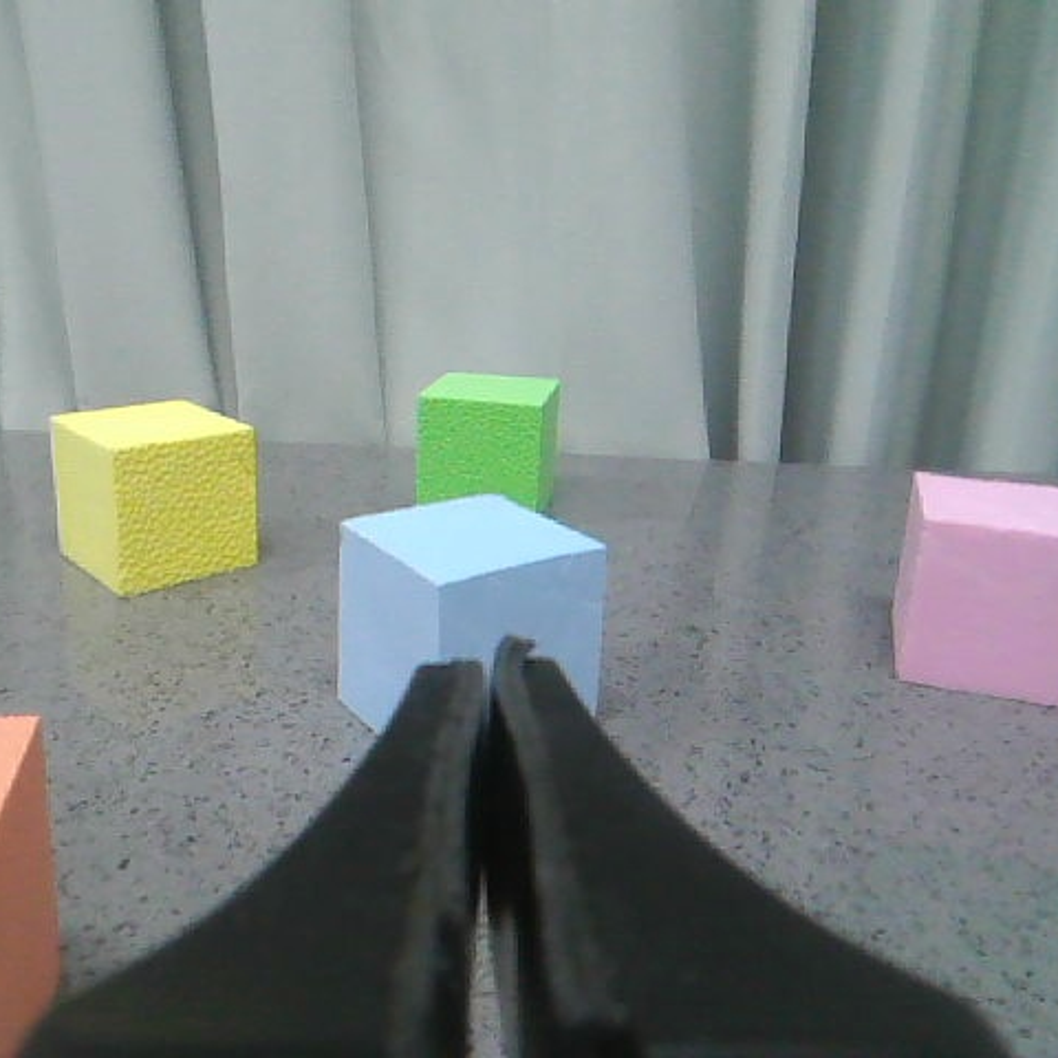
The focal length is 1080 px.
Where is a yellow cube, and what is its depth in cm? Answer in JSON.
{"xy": [157, 479], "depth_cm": 41.8}
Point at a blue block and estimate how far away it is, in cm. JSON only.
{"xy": [446, 578], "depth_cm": 29.0}
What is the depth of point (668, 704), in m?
0.354
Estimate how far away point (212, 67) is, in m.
0.587
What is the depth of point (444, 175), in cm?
61.8
